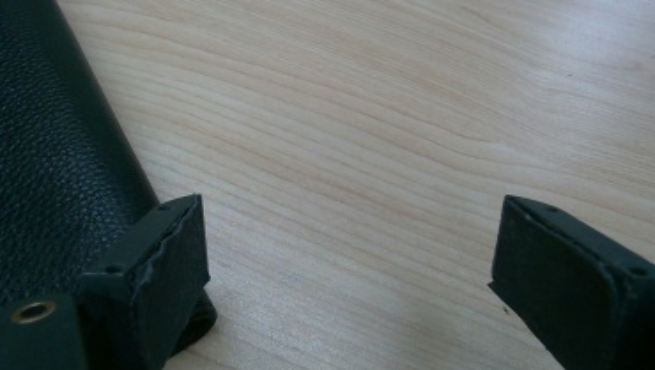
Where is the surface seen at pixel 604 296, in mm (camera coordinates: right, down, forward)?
(47, 19, 66)

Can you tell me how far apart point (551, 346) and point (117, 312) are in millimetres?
81

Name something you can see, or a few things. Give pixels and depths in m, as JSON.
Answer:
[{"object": "wallet", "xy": [22, 156], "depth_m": 0.117}]

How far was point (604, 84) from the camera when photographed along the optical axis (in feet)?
0.639

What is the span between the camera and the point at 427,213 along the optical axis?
5.58 inches

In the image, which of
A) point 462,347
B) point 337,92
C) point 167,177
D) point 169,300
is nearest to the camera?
point 169,300

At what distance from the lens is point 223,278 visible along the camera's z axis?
120 mm

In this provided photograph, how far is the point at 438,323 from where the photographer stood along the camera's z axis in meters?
0.120

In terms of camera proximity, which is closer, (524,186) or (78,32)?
(524,186)

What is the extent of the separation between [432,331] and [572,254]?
0.058 metres

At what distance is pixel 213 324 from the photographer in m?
0.110

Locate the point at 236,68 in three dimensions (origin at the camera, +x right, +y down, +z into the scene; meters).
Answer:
(-0.042, -0.053, 0.174)

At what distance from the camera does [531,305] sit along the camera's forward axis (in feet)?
0.272

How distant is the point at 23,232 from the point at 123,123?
6.0 cm

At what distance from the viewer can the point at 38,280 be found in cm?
8.2

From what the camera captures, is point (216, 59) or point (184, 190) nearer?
point (184, 190)

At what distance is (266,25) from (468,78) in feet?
0.336

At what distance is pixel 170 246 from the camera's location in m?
0.074
